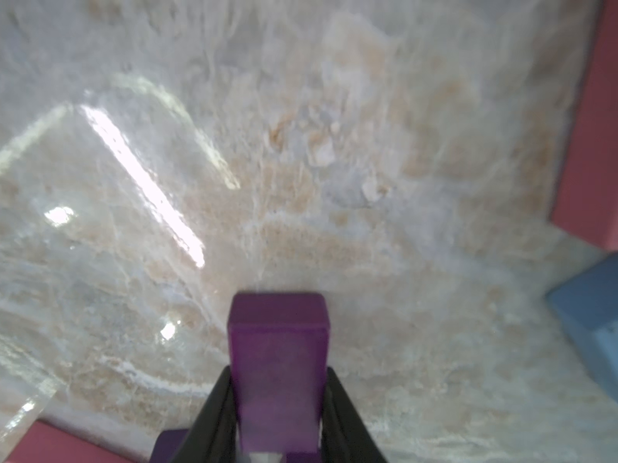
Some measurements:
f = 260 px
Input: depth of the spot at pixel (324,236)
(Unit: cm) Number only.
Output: 7.7
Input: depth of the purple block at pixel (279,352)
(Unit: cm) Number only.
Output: 7.4
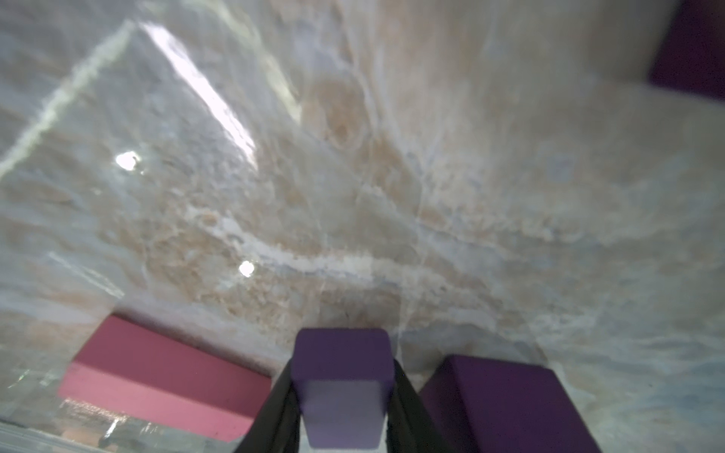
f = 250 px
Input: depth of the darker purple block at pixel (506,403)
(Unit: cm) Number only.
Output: 8.0
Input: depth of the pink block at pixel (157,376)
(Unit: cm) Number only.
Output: 7.9
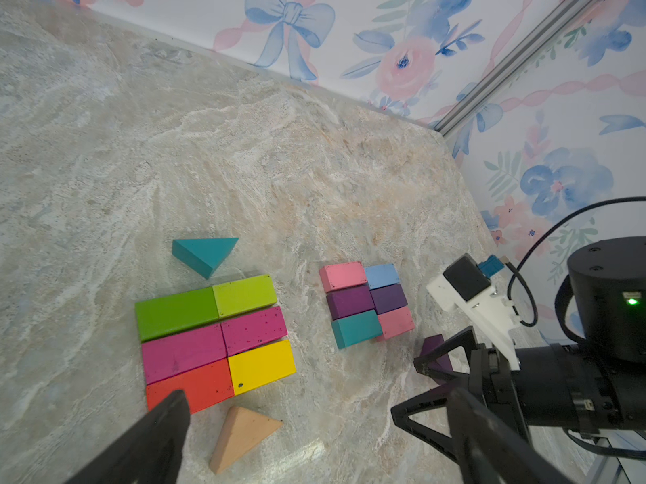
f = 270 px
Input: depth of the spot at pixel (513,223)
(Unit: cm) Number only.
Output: 63.9
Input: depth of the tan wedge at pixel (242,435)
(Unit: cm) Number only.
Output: 20.3
